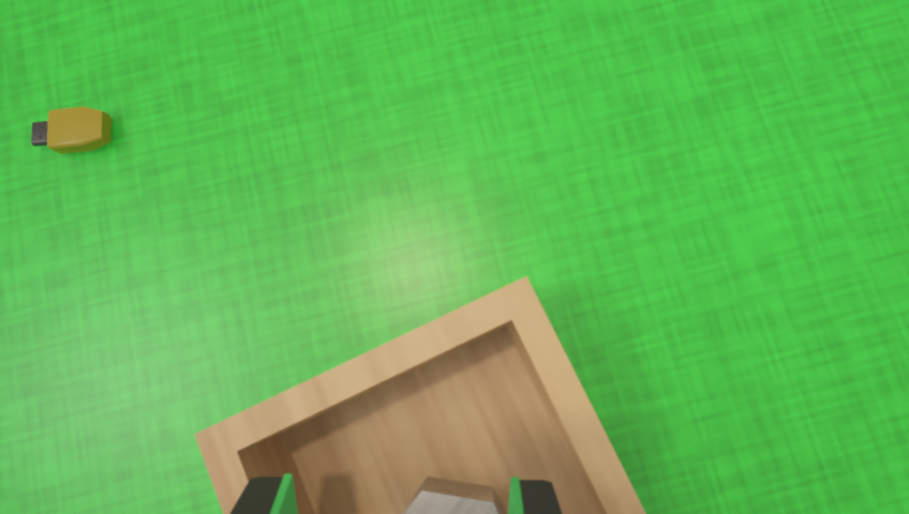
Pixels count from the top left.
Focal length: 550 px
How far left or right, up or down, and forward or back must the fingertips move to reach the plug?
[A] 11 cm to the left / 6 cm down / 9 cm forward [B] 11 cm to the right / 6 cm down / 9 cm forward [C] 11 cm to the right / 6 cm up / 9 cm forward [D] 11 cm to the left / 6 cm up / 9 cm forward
D
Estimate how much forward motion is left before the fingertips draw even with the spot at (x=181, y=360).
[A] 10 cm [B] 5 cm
B
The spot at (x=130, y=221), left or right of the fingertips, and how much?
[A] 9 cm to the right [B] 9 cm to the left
B
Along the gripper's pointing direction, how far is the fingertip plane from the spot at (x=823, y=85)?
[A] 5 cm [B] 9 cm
B
